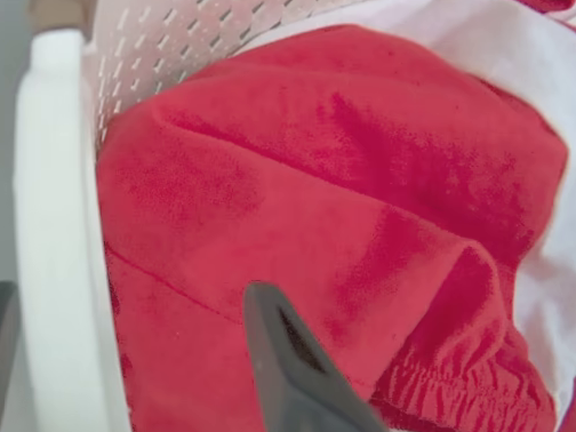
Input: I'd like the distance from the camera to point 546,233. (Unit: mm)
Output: Maybe 196 mm.
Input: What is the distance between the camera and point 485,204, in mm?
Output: It's 183 mm away.
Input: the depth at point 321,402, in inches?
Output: Its depth is about 3.1 in.
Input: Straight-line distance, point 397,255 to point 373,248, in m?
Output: Around 0.007 m.
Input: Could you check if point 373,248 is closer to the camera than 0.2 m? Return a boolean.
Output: True
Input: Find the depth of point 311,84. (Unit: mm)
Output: Roughly 166 mm.
